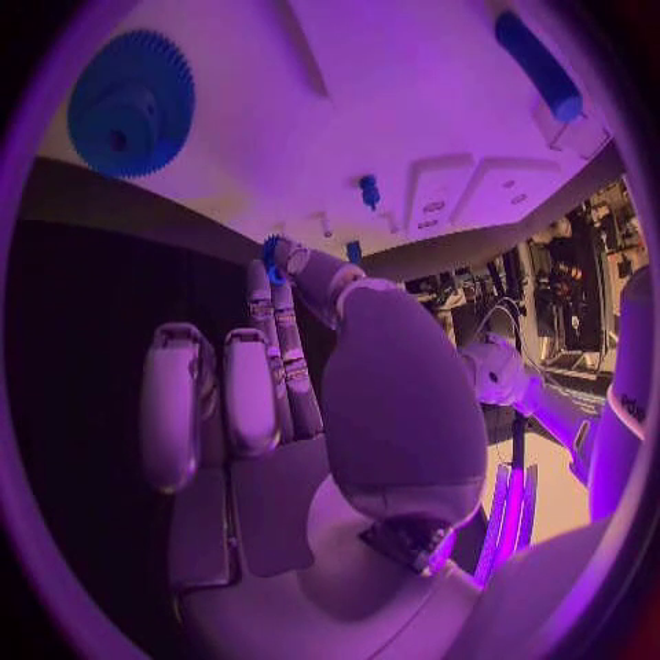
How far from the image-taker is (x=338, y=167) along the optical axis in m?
0.111

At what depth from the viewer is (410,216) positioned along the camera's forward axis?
0.582 ft

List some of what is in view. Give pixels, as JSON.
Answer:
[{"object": "blue cylinder", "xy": [539, 65]}, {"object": "large blue gear", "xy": [131, 103]}]

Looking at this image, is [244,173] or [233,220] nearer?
[244,173]

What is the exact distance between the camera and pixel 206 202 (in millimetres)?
109

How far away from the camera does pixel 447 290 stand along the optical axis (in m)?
1.191

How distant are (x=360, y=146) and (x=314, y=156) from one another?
31 mm

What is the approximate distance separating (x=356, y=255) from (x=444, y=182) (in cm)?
13.2

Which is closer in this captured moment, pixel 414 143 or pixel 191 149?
pixel 191 149

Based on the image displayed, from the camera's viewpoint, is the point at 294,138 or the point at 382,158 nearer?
the point at 294,138

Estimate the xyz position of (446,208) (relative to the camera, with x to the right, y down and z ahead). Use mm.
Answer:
(133, -107, 162)

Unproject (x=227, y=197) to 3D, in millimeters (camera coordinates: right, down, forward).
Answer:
(-72, -78, 113)

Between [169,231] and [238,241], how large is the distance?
75 millimetres

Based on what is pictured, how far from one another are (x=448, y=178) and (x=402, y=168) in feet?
0.148

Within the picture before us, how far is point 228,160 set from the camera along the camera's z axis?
0.276 ft

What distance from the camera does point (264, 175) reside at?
105 millimetres

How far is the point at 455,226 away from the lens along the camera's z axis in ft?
0.689

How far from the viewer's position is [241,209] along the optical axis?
0.428 feet
